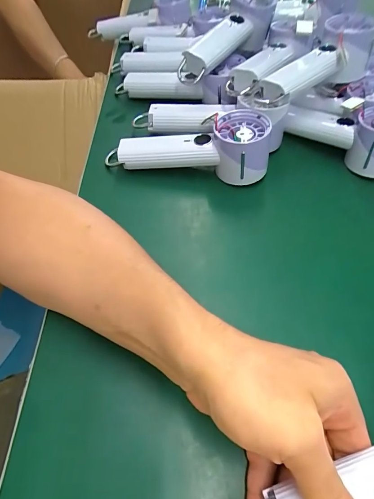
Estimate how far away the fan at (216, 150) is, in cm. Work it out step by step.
Edge pixels: (120, 139), (268, 161)
Actual size ≈ 17.6 cm
Size in the image = √((268 - 120)² + (161 - 139)²) = 150 px
Focal length ≈ 320 px
Depth = focal length · actual size / size in the image = 320 · 17.6 / 150 = 37.5 cm
